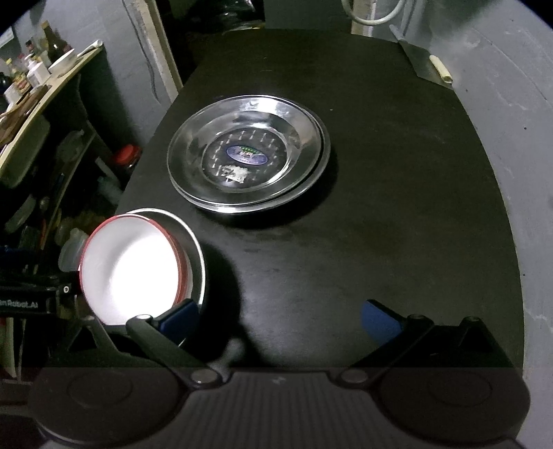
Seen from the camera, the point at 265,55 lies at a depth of 0.386 m.
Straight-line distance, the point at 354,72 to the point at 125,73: 0.945 m.
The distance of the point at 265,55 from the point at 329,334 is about 0.462 m.
